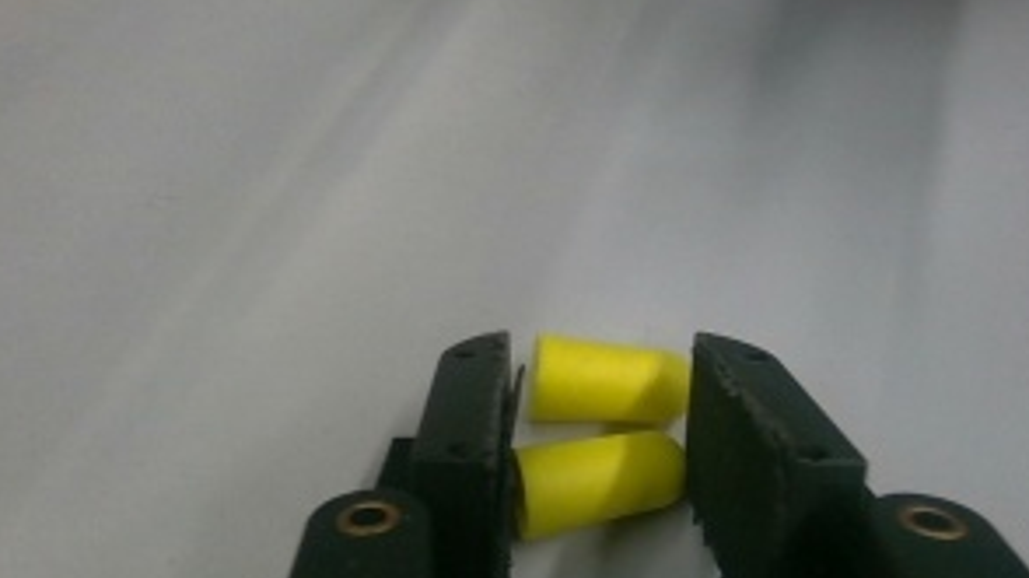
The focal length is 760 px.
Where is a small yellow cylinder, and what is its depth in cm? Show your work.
Position in the image: (593, 481)
Edges: (595, 441), (606, 521)
Size in pixels = √((606 − 595)² + (521 − 441)²) = 81 px
Real size ≈ 1.1 cm
Depth = focal length × real size / size in pixels = 760 × 1.1 / 81 = 10.3 cm
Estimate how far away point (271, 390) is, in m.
0.116
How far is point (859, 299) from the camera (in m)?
0.129
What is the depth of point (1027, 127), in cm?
15.4
